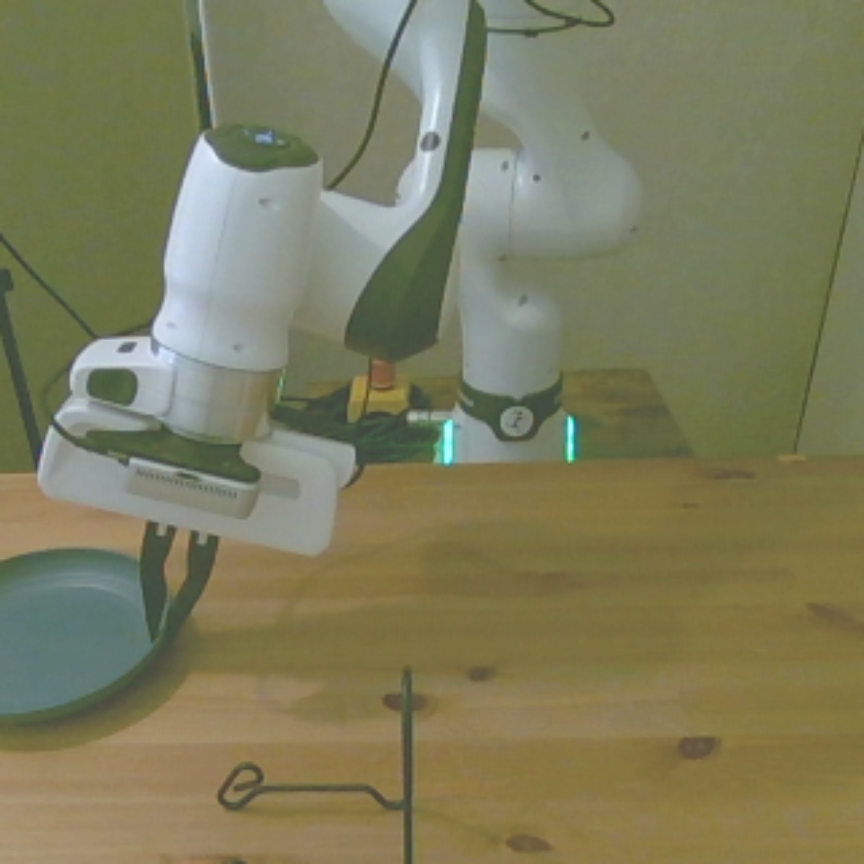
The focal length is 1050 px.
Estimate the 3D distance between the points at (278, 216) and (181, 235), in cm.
5.9
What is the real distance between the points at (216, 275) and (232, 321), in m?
0.029
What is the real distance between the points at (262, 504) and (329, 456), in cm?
5.6
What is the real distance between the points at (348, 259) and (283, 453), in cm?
13.1
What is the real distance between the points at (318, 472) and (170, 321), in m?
0.135
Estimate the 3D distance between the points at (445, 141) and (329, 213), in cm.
9.4
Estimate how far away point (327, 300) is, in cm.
68.5
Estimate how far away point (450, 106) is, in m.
0.699
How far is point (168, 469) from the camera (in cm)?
68.9
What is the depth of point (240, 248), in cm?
60.1
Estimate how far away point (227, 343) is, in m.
0.629
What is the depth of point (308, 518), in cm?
70.5
